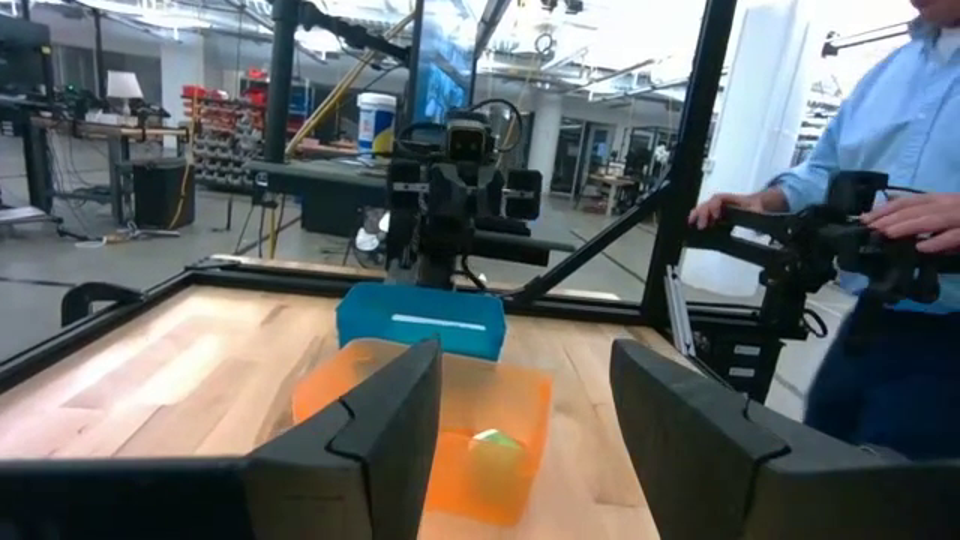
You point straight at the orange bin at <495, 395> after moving one millimetre left and one hundred eighty-four millimetres down.
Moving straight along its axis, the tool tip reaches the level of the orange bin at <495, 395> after two hundred sixty millimetres.
